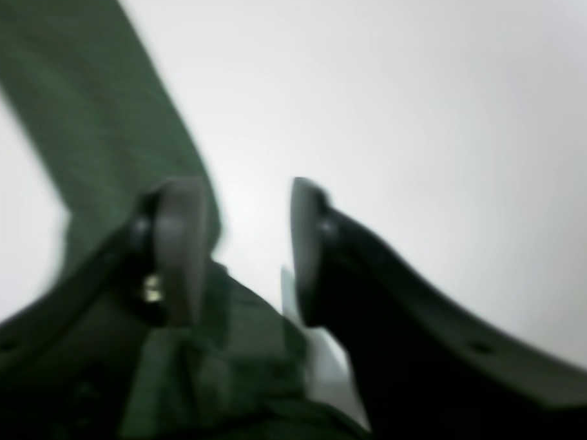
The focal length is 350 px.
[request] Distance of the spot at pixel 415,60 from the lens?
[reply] about 271 mm
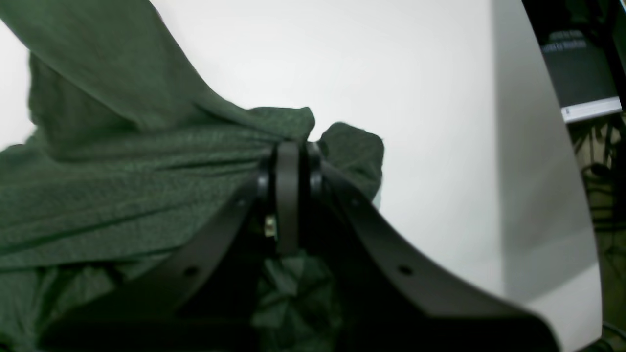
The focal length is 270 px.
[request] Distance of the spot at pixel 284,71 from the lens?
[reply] about 200 mm
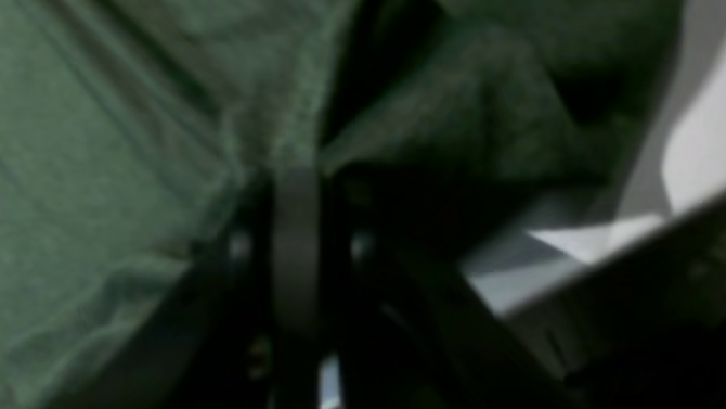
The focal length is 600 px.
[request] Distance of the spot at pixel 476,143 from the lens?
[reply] about 128 mm
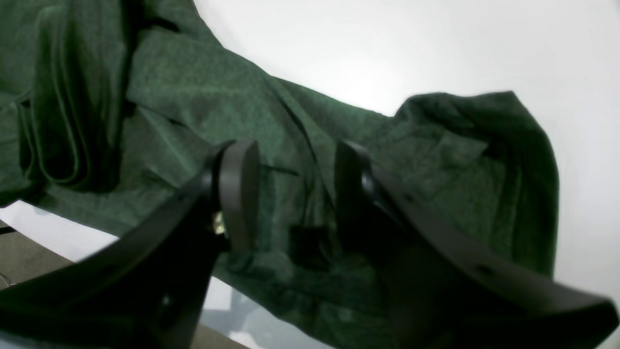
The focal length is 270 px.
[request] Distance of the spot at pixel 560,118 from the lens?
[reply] about 163 mm
